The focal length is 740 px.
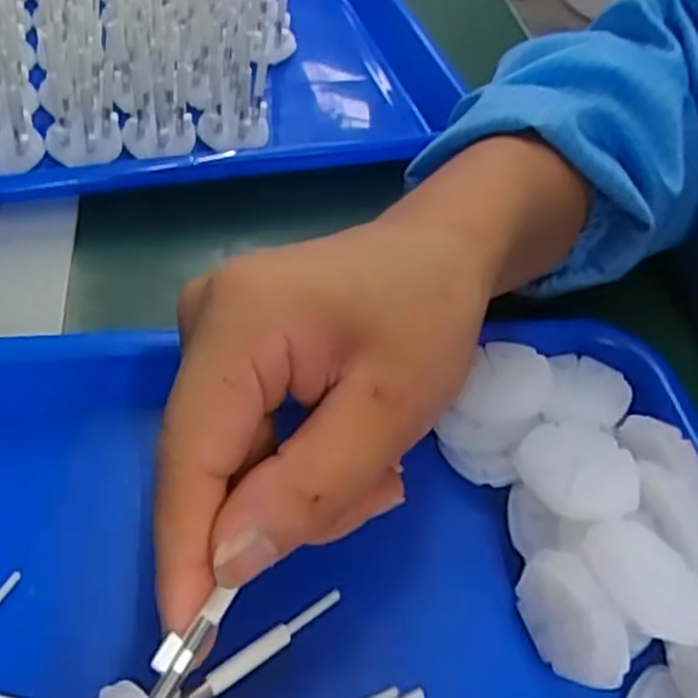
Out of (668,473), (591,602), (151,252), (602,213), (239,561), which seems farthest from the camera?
(151,252)

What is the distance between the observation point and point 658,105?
0.314 meters

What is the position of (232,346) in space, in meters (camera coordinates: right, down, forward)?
(-0.029, -0.001, 0.186)

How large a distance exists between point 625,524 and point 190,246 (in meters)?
0.214

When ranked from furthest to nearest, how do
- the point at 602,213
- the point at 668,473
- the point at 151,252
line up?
1. the point at 151,252
2. the point at 602,213
3. the point at 668,473

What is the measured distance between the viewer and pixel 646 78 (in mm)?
315

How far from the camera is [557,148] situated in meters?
0.287

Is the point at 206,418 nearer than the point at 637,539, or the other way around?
the point at 206,418

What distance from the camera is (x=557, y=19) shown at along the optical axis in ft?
6.584

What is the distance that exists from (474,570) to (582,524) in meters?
0.048

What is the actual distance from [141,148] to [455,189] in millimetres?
183

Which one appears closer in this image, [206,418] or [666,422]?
[206,418]

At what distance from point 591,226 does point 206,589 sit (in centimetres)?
21.6

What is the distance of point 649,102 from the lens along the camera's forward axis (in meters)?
0.314

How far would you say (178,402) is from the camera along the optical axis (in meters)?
0.189

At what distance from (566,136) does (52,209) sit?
236 mm

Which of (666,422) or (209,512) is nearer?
(209,512)

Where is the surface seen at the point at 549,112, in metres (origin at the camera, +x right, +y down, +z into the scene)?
(0.076, -0.091, 0.286)

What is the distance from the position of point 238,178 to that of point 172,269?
68 mm

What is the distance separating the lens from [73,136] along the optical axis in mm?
360

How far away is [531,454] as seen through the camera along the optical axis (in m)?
0.275

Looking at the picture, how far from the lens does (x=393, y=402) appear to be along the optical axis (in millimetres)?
203

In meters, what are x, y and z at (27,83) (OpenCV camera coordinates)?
(-0.176, -0.144, 0.373)
